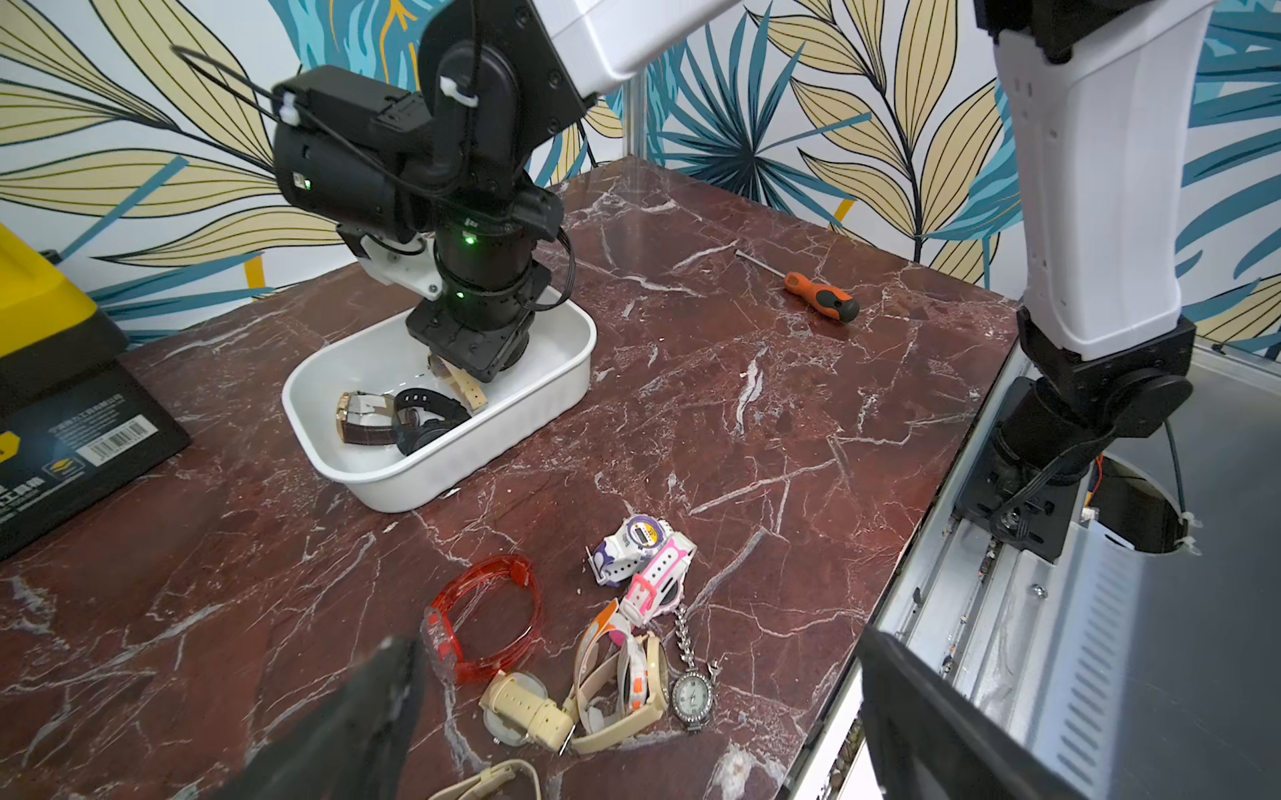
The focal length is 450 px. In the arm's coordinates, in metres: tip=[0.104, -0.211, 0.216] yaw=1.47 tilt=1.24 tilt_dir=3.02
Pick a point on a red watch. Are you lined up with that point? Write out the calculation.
Red watch: at (486, 615)
Spot straight below the gripper: (625, 783)
Gap right in the image ≈ -0.099 m
Gap up in the image ≈ 0.087 m
Image right, in the arm's axes = (cos(yaw), sin(yaw)) = (cos(1.47), sin(1.47)) = (0.101, 0.995)
Image up, in the arm's axes = (-sin(yaw), cos(yaw)) = (-0.995, 0.101)
Move = gap right · image right + gap up · image up = -0.099 · (0.101, 0.995) + 0.087 · (-0.995, 0.101) = (-0.097, -0.090) m
Target = tip + move = (0.104, -0.211) + (-0.097, -0.090) = (0.007, -0.301) m
Length of the move = √((-0.097)² + (-0.090)²) = 0.132 m
Lined up (within 0.02 m)? 0.132 ≥ 0.02, so no
